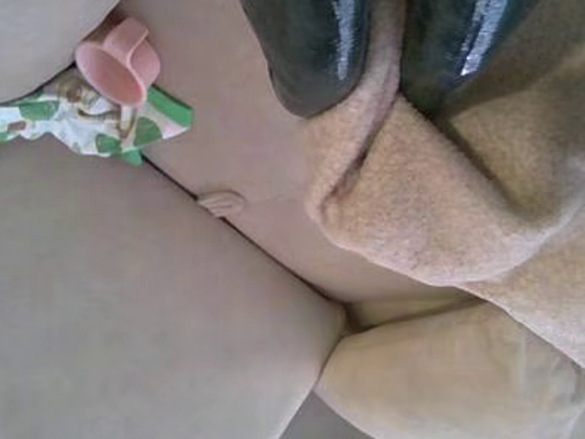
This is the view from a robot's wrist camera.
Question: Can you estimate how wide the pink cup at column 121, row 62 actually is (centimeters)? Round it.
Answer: 7

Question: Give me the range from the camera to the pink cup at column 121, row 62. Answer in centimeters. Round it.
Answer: 50

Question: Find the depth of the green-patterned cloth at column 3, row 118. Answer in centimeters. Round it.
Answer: 56

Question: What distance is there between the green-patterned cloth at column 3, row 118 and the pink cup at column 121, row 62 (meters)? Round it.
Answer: 0.15

